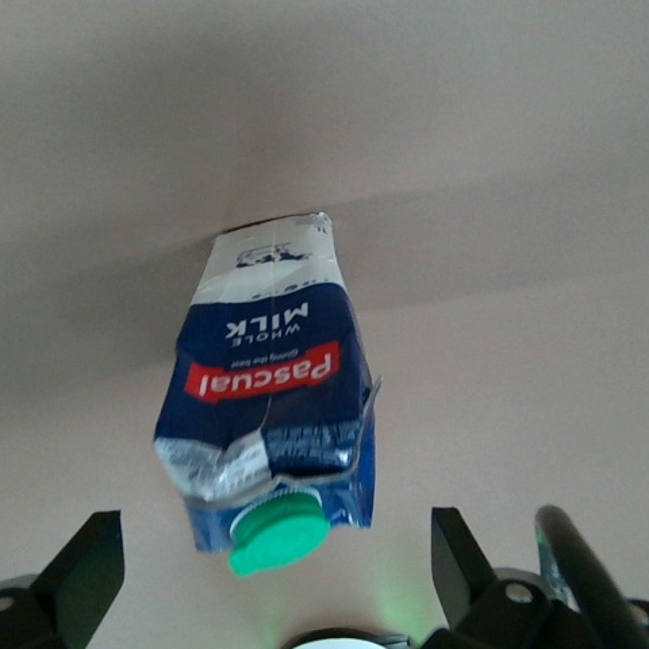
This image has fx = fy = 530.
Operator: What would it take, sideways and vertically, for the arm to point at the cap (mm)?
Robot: I'd say 3 mm right and 4 mm down.
